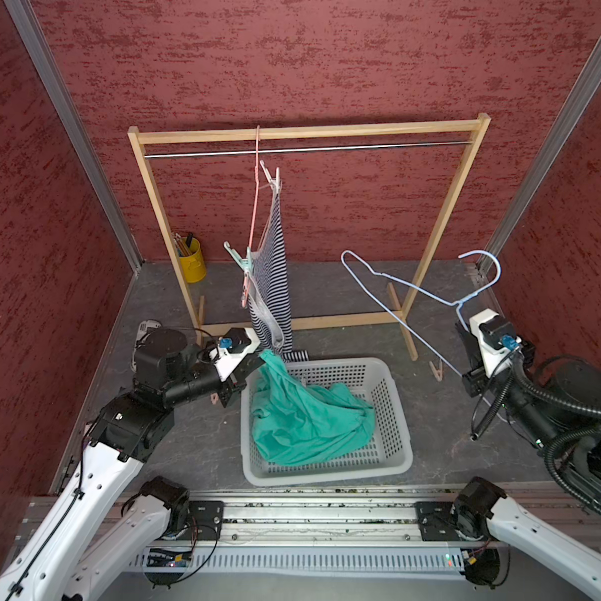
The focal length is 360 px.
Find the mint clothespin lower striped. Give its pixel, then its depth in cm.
(246, 264), 60.7 cm
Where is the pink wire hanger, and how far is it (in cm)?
(245, 291), 59.5 cm
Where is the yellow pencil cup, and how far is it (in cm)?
(194, 271), 112.3 cm
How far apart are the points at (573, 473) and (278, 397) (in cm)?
47.5
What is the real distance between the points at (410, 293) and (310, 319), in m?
0.28
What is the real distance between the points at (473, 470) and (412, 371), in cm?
26.3
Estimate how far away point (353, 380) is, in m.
0.92
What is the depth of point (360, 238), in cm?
117.2
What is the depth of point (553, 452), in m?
0.42
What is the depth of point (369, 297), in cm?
66.4
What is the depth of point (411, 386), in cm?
95.7
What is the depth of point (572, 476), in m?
0.41
